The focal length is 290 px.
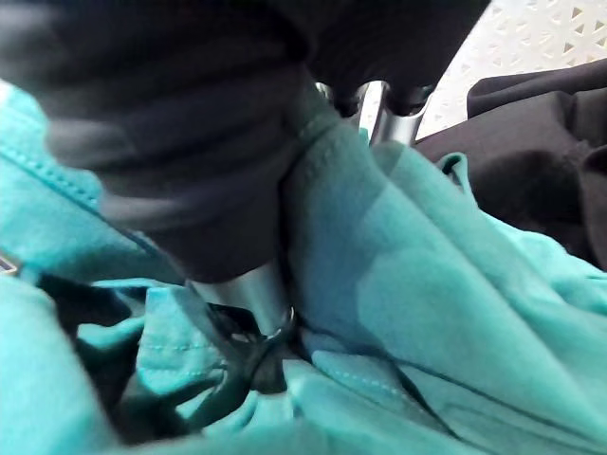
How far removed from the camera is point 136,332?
0.251 ft

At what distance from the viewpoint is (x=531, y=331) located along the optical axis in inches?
2.56

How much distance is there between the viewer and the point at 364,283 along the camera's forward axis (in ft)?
0.219

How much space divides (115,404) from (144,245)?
0.039 metres

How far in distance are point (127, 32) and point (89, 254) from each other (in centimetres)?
5.9

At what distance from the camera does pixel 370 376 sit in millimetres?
70

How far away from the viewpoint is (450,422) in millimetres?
66

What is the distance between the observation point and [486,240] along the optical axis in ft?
0.229

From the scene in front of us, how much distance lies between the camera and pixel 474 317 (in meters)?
0.062

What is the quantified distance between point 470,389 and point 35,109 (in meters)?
0.128

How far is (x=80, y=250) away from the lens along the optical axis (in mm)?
73

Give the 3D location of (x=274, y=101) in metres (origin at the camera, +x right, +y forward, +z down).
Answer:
(-0.004, 0.052, -0.025)

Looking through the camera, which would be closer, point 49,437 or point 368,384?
point 49,437

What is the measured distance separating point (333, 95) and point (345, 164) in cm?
2.9

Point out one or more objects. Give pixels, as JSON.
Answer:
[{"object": "teal garment", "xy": [447, 256]}]

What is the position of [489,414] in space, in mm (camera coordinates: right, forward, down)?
(44, 64, 40)

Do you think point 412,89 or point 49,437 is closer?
point 49,437

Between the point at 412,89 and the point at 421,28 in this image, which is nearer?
the point at 421,28
